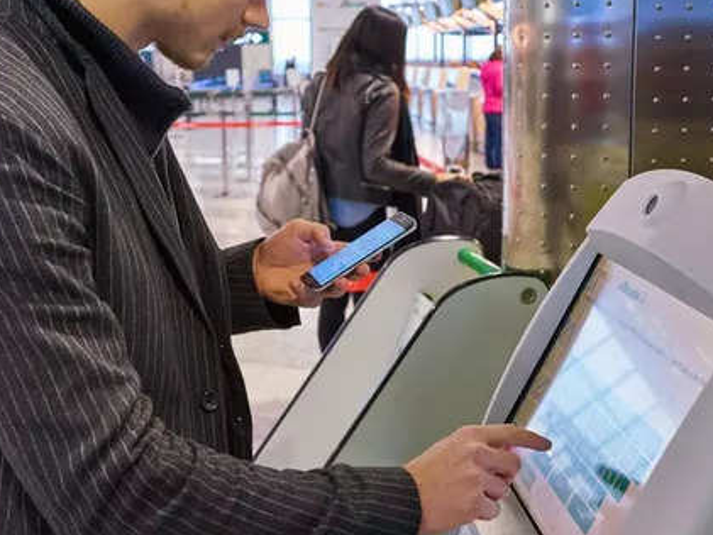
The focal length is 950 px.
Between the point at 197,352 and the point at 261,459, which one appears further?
the point at 261,459

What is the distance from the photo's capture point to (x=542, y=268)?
1.96m

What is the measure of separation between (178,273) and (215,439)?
0.21 meters

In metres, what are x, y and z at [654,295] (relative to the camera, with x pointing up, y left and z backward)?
(-0.03, -0.30, -0.96)

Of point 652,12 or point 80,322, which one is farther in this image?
point 652,12

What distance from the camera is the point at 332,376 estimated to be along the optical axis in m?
2.07

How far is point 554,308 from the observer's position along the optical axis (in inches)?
46.0

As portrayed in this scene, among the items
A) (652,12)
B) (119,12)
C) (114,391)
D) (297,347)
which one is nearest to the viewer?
(114,391)

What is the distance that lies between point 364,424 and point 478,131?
34.9ft

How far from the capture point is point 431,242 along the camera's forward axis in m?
2.02

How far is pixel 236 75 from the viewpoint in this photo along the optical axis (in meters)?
11.1

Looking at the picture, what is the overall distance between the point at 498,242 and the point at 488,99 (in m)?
6.55

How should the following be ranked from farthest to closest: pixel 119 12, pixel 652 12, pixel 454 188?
pixel 454 188 → pixel 652 12 → pixel 119 12

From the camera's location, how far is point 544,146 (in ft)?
6.27

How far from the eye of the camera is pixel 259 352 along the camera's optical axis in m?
4.71

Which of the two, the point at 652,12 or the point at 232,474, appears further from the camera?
the point at 652,12

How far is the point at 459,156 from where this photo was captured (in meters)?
9.69

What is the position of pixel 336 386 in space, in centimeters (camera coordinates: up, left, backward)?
(-26, 4, -207)

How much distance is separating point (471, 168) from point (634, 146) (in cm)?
903

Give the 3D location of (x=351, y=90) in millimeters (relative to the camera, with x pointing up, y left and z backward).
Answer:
(669, 19, -3552)

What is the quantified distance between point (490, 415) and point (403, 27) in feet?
8.50

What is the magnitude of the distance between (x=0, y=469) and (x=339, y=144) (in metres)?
2.80

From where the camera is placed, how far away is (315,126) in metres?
3.69
